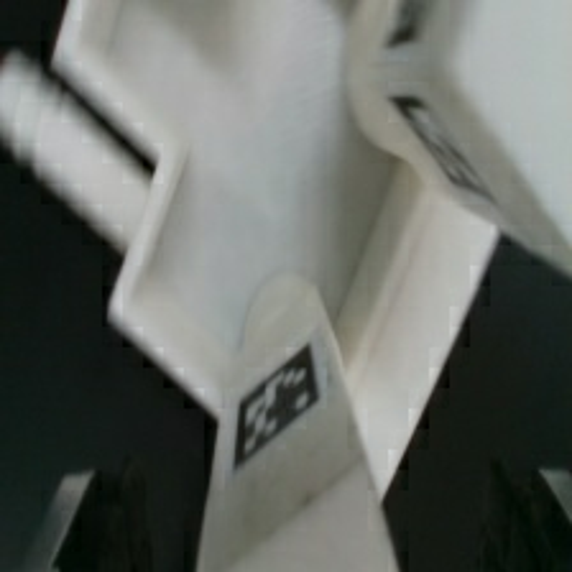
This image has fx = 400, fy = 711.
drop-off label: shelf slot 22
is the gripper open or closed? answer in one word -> open
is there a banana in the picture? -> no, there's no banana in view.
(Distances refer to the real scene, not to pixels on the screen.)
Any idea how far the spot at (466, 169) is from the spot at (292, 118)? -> Approx. 0.071 metres
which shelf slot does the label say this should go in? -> shelf slot 22
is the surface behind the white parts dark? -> yes, the background surface is dark.
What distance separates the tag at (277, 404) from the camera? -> Approx. 0.094 metres
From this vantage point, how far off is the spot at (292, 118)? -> Approx. 0.143 metres
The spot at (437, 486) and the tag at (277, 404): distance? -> Approx. 0.105 metres
